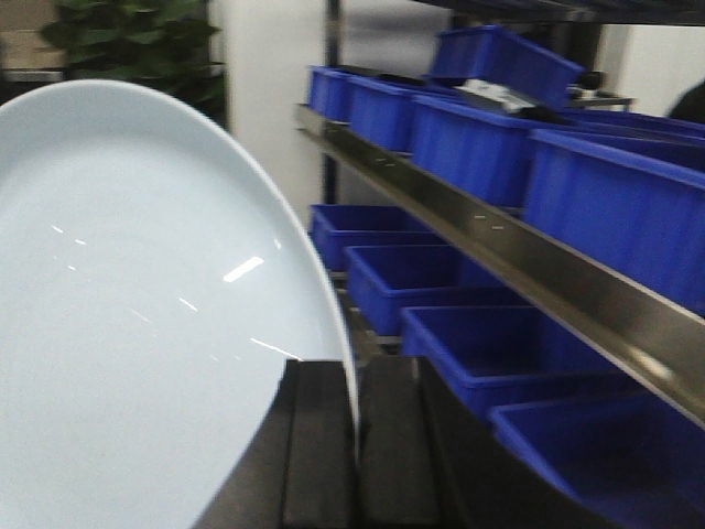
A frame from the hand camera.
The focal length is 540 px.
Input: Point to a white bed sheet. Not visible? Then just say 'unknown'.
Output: unknown
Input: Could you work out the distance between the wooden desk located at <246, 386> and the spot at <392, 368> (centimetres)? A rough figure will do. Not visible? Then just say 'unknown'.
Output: unknown
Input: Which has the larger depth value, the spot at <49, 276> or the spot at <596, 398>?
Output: spot at <596, 398>
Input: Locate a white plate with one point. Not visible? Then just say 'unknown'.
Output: <133, 320>
